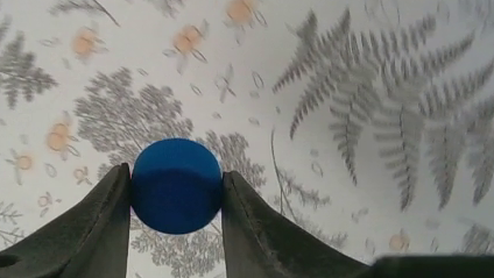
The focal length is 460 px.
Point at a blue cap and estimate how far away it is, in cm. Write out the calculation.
Position in the image: (176, 180)
Opposite edges: (177, 139), (177, 234)
Size in the image = 234 - 139 = 95 px
Actual size ≈ 3.1 cm
Distance from the camera = focal length · actual size / size in the image = 460 · 3.1 / 95 = 15.0 cm
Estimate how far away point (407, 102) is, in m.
0.251
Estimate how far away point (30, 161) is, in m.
0.281
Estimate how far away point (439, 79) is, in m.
0.248
